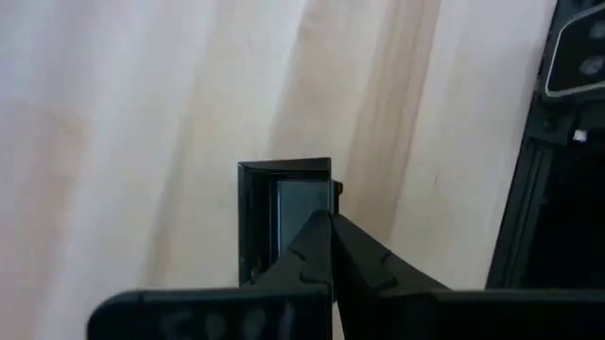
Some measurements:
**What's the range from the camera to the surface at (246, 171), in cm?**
Approximately 14.0 centimeters.

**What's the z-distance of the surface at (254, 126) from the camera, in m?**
Approximately 0.173 meters.

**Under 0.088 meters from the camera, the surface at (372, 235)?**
No.

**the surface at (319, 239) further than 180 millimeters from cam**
No.

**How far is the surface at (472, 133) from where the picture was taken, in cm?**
Approximately 18.9 centimeters.

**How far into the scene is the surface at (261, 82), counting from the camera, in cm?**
Approximately 17.3 centimeters.

